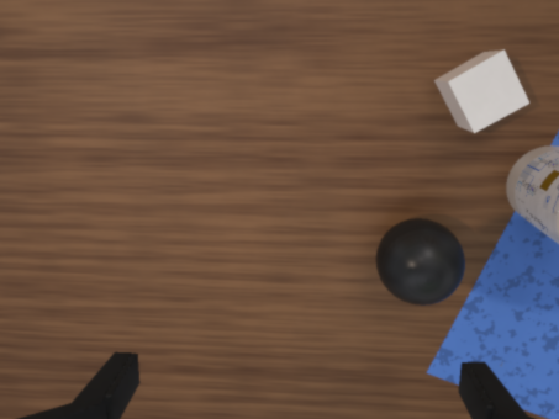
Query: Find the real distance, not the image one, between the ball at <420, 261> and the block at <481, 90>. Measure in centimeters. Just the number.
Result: 10.7
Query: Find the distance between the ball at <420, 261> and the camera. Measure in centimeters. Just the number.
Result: 27.1
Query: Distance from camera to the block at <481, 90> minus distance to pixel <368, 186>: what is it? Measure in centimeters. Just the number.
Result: -5.9
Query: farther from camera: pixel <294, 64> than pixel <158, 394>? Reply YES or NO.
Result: NO
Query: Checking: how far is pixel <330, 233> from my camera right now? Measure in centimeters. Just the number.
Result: 32.9
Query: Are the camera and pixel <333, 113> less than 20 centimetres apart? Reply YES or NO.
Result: NO
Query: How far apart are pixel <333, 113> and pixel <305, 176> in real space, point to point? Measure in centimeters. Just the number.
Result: 4.8
